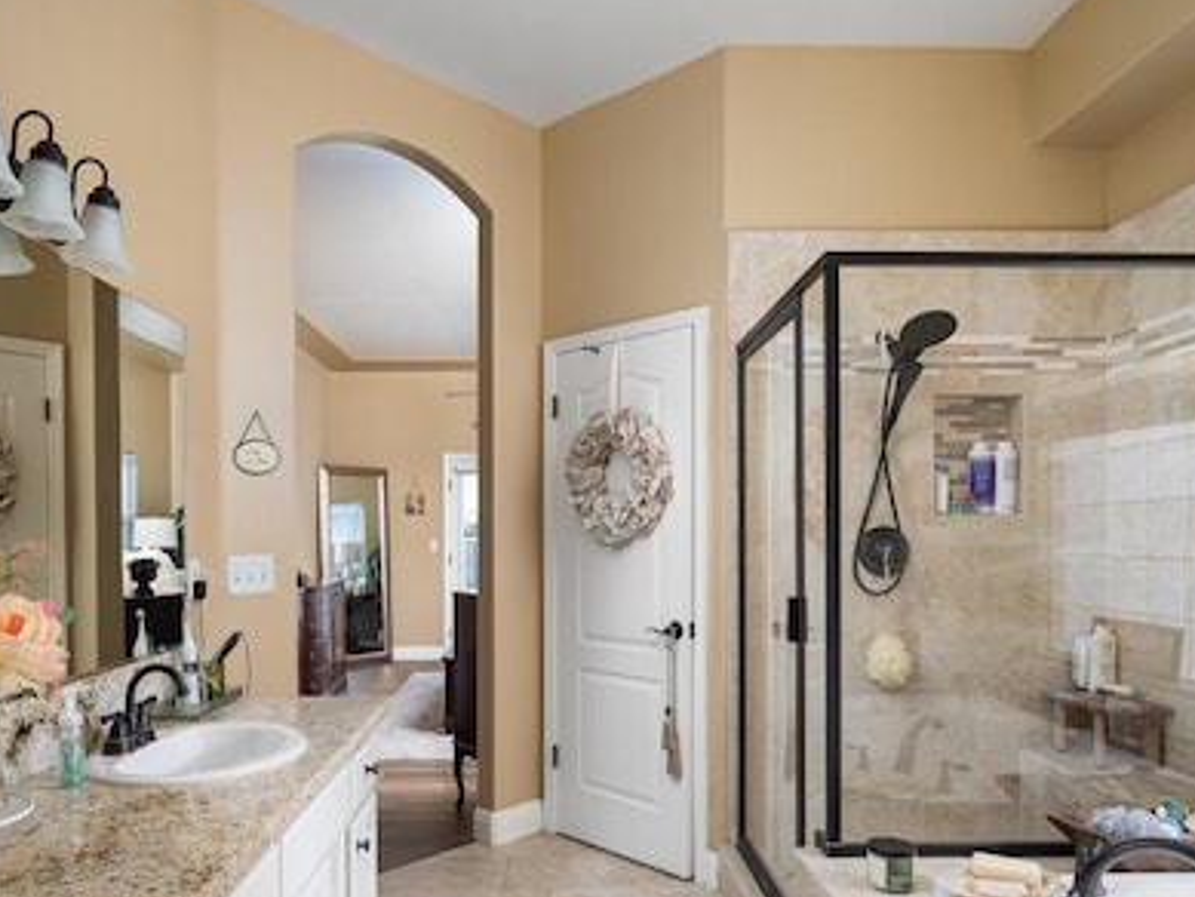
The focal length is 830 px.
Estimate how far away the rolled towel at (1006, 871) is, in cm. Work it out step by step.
Edge pixels: (967, 863), (1046, 874)
True size: about 14.9 cm
Size in the image = sqrt((1046 - 967)^2 + (874 - 863)^2) = 80 px
Depth = focal length * true size / size in the image = 830 * 14.9 / 80 = 154.6 cm
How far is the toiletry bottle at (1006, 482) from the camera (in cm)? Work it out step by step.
Edge pixels: (1006, 440), (1006, 515)
True size: about 23.8 cm
Size in the image = 515 - 440 = 75 px
Depth = focal length * true size / size in the image = 830 * 23.8 / 75 = 263.4 cm
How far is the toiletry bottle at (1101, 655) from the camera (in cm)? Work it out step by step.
Edge pixels: (1103, 620), (1103, 690)
True size: about 21.2 cm
Size in the image = 690 - 620 = 70 px
Depth = focal length * true size / size in the image = 830 * 21.2 / 70 = 251.4 cm
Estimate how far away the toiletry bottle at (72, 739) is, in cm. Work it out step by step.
Edge pixels: (70, 688), (73, 789)
True size: about 19.3 cm
Size in the image = sqrt((73 - 70)^2 + (789 - 688)^2) = 101 px
Depth = focal length * true size / size in the image = 830 * 19.3 / 101 = 158.6 cm
